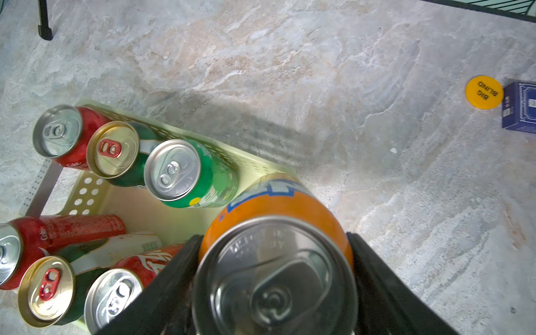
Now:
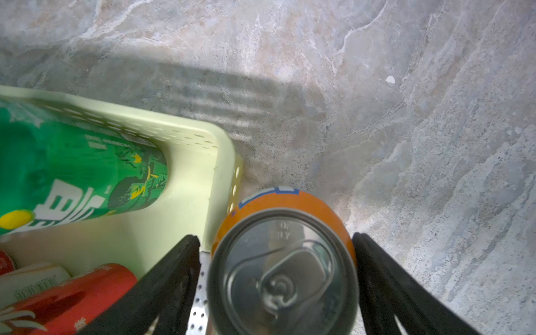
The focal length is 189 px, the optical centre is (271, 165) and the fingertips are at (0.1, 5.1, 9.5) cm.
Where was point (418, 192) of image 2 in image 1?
[405, 230]
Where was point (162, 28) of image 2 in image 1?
[246, 92]
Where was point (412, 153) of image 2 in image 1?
[404, 203]
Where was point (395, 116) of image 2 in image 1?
[394, 175]
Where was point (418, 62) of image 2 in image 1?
[413, 142]
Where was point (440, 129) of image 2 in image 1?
[425, 189]
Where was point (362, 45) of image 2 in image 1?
[377, 125]
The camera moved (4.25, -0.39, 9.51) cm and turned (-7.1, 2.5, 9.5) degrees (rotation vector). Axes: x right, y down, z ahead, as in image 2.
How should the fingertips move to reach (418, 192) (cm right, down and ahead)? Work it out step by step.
Same point in image 1: (405, 230)
Lens distortion: small
With the camera's turn undone = (405, 230) rotated by (7.1, -2.5, -9.5) degrees = (396, 183)
Parallax in x = 396 - 418 = -22 px
Pixels from centre = 396 - 271 = 125 px
Depth = (focal length × move right - pixels from centre × move ahead) / parallax = (189 × 4.25 - 125 × 9.51) / (-22) = (803.25 - 1188.75) / (-22) = -385.5 / (-22) = 17.5 cm
Right of the camera ≈ 13.6 cm
Down from the camera ≈ 2.3 cm
Offset = (right, down, depth) - fingertips = (13.6, 2.3, 17.5) - (0.1, 5.1, 9.5) = (13.5, -2.8, 8.0) cm
Would the fingertips close on that exact spot? no
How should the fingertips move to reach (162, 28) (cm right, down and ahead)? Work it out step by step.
Same point in image 1: (246, 92)
Lens distortion: small
With the camera's turn undone = (246, 92) rotated by (7.1, -2.5, -9.5) degrees = (221, 69)
Parallax in x = 221 - 162 = 59 px
Pixels from centre = 221 - 271 = -50 px
Depth = (focal length × move right - pixels from centre × move ahead) / parallax = (189 × 4.25 - (-50) × 9.51) / 59 = (803.25 - (-475.5)) / 59 = 1278.75 / 59 = 21.7 cm
Right of the camera ≈ -12.6 cm
Down from the camera ≈ -14.7 cm
Offset = (right, down, depth) - fingertips = (-12.6, -14.7, 21.7) - (0.1, 5.1, 9.5) = (-12.7, -19.8, 12.2) cm
Would the fingertips close on that exact spot? no
